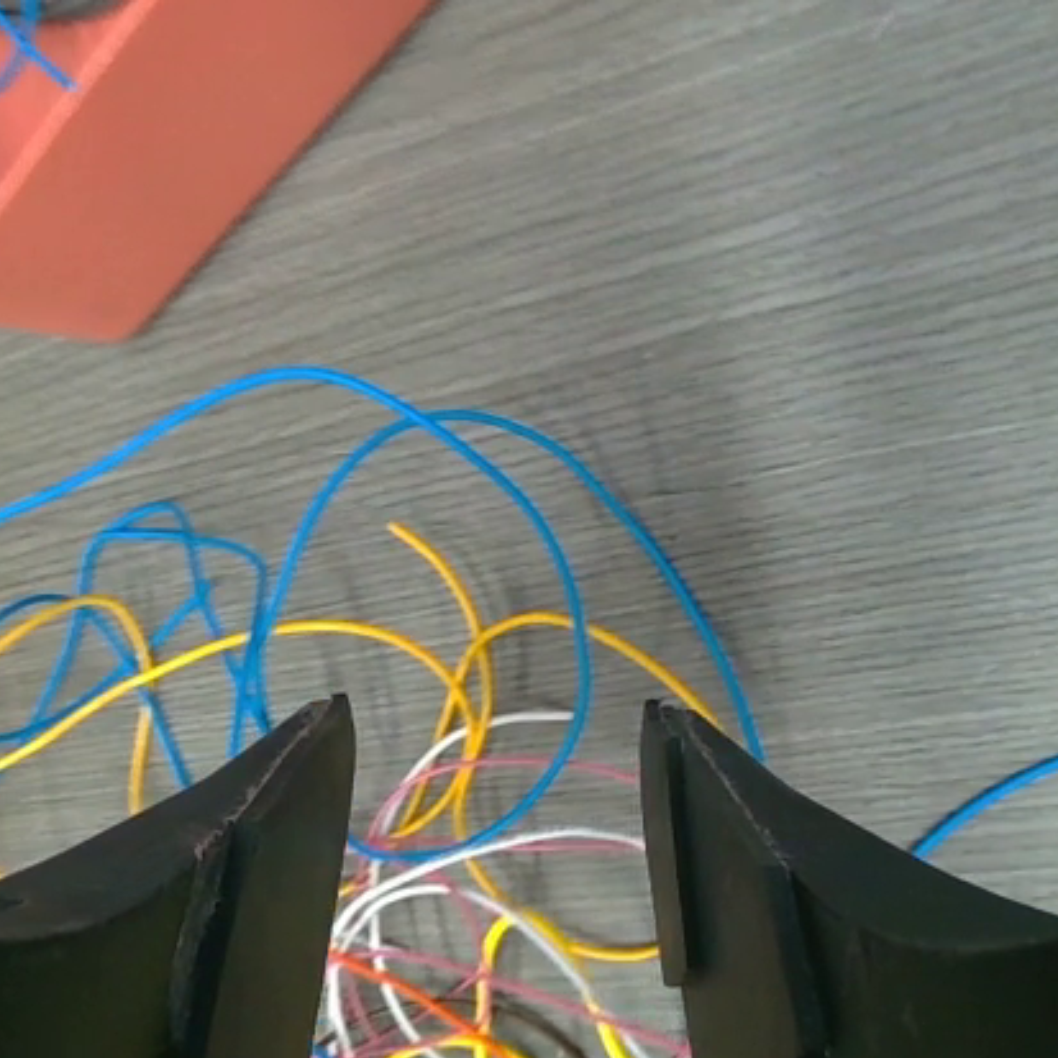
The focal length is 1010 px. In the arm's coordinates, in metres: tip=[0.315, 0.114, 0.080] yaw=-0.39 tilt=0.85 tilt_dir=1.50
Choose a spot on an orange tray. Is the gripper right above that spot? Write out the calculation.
Orange tray: pixel (47, 211)
Spot straight below the gripper: (606, 677)
Error right in the picture ~ -0.092 m
Error up in the picture ~ 0.089 m
Picture right, in the arm's axes = (cos(yaw), sin(yaw)) = (cos(-0.39), sin(-0.39)) = (0.925, -0.380)
Picture up, in the arm's axes = (-sin(yaw), cos(yaw)) = (0.380, 0.925)
Move = error right * picture right + error up * picture up = -0.092 * (0.925, -0.380) + 0.089 * (0.380, 0.925) = (-0.051, 0.117) m
Goal = tip + move = (0.315, 0.114) + (-0.051, 0.117) = (0.264, 0.231) m
Length of the move = sqrt((-0.051)**2 + 0.117**2) = 0.128 m
Lined up (within 0.02 m)? 0.128 >= 0.02, so no
